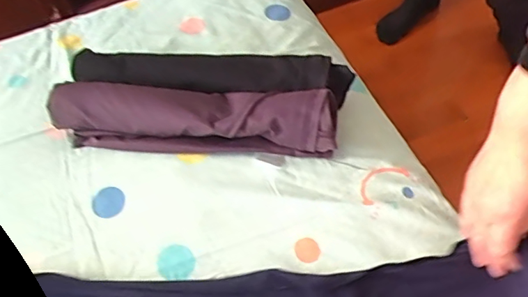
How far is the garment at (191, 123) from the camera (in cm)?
71.5
